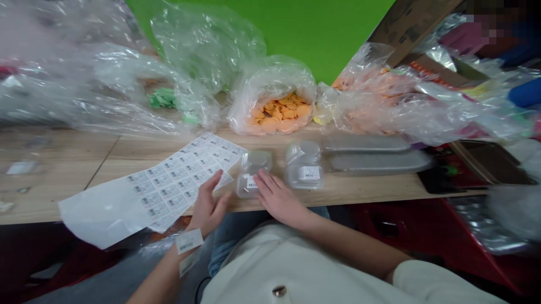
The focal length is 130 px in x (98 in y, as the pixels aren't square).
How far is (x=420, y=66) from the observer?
62.8cm

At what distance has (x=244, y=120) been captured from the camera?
39.9 cm

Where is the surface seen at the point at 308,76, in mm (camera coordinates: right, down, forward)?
(93, -266, 355)

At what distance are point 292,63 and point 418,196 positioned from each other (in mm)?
678

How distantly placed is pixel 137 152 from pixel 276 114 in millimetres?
448

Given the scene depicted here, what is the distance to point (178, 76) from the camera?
1.206ft

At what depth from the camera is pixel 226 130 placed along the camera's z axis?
1.481ft

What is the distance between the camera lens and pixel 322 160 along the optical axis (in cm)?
39.8

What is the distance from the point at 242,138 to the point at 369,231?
1.17 meters

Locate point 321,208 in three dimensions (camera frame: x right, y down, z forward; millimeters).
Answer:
(167, 262, 458)

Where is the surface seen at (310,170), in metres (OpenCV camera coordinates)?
(0.087, 0.060, 0.312)

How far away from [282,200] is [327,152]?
0.23 m

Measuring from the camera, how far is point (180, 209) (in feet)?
1.03

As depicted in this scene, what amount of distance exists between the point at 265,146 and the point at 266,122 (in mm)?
121

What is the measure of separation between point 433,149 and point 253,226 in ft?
2.45

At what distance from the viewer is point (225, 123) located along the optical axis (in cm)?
45.6

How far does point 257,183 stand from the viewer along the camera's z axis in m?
0.30

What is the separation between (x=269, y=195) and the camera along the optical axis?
0.917ft
